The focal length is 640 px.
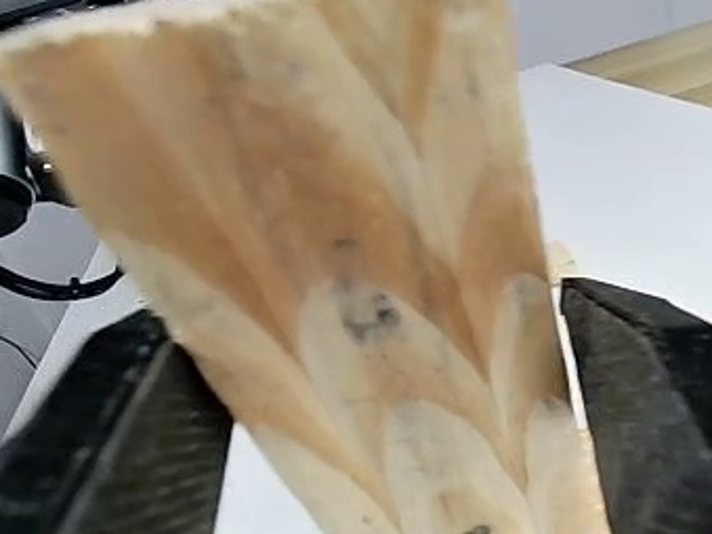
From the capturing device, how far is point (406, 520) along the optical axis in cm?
9.2

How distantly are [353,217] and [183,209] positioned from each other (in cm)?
1.7

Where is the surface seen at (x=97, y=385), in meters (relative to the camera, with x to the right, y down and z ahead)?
(-0.026, 0.012, 0.067)

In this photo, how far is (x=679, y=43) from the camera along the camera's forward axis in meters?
1.015

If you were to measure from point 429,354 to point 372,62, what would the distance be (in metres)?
0.035

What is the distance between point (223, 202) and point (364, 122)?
0.016 m

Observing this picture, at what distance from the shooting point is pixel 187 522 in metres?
0.073

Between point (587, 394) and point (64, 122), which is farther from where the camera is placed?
point (587, 394)

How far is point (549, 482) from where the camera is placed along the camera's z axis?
0.094 metres

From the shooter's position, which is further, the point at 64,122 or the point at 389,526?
the point at 389,526

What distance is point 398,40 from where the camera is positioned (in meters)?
0.063

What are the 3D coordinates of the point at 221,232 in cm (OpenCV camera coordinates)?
(-1.4, -0.4, 6.7)

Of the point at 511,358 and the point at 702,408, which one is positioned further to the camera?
the point at 511,358

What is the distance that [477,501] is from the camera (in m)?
0.092

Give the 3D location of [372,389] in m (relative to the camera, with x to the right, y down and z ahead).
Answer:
(0.002, 0.015, 0.078)

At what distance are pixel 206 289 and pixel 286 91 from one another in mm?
22

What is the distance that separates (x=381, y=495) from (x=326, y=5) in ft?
0.208

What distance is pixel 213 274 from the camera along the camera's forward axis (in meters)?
0.069

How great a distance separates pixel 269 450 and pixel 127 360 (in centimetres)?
2.3

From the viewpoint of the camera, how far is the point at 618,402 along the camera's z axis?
74 millimetres

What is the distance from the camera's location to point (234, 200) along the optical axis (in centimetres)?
6.5
